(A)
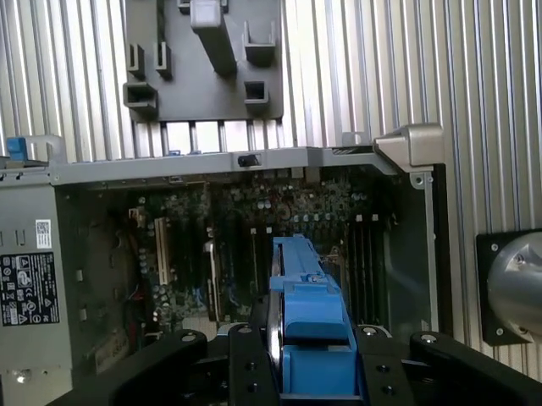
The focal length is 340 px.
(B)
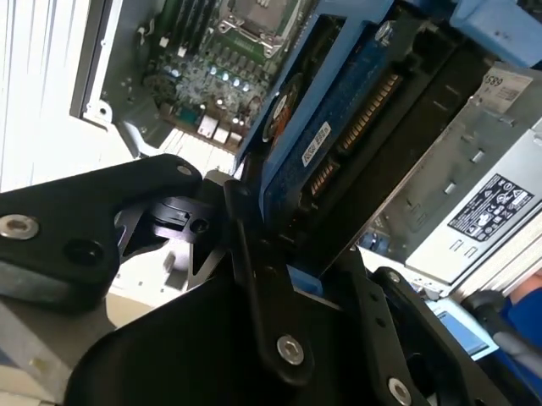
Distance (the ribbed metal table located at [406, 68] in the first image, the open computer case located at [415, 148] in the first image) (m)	0.22
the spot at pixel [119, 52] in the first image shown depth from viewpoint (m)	0.45
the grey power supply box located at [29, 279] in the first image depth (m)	0.30
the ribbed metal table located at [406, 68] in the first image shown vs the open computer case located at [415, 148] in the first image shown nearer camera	open computer case
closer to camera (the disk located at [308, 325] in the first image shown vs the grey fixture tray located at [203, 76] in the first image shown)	disk
